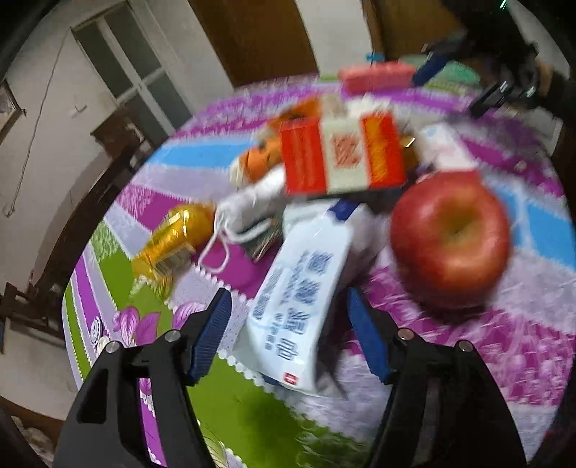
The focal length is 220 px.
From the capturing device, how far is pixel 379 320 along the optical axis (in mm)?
79

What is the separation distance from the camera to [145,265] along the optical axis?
0.551 ft

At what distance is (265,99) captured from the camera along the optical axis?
0.376 meters

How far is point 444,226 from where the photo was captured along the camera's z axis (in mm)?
78

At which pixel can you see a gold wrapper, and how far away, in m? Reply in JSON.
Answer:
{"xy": [172, 241], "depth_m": 0.174}

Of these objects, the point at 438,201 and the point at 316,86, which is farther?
the point at 316,86

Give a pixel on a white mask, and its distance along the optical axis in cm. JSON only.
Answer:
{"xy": [248, 205], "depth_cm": 13.6}

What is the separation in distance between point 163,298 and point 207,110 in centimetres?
51.0

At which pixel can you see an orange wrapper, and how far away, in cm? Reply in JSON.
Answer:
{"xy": [262, 158], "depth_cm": 17.3}

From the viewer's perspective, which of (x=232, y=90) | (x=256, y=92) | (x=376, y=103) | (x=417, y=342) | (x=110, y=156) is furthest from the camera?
(x=232, y=90)

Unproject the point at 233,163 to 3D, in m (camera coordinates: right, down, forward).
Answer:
(-0.051, -0.068, 0.188)

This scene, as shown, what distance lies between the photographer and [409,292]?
0.370ft

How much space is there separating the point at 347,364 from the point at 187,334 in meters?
0.086

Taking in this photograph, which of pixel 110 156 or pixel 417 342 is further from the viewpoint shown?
pixel 110 156

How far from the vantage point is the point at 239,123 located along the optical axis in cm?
33.6

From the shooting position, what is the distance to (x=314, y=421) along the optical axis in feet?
0.307

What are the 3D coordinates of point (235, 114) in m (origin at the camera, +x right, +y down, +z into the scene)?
(-0.107, -0.244, 0.376)

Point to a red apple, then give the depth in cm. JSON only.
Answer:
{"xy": [449, 237], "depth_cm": 7.6}

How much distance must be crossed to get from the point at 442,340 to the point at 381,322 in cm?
5.9

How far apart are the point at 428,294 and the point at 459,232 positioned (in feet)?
0.101

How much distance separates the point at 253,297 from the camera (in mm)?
153
